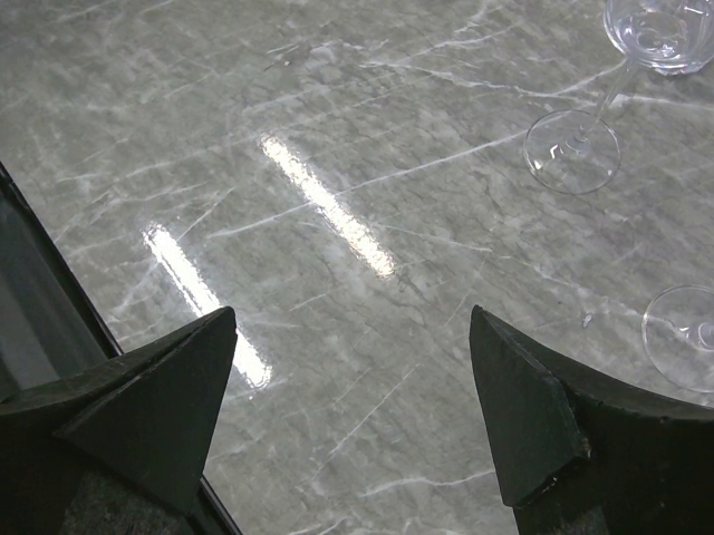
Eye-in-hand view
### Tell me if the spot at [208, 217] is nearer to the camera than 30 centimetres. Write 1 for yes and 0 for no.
0

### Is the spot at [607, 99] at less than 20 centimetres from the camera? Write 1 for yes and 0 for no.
0

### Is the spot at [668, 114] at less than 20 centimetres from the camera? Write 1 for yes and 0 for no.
0

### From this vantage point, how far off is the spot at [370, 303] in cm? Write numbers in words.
Thirty-three centimetres

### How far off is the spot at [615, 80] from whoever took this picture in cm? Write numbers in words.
Thirty-six centimetres

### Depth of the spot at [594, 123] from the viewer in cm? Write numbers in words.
Thirty-five centimetres

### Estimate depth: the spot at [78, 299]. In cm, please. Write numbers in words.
Thirty-five centimetres

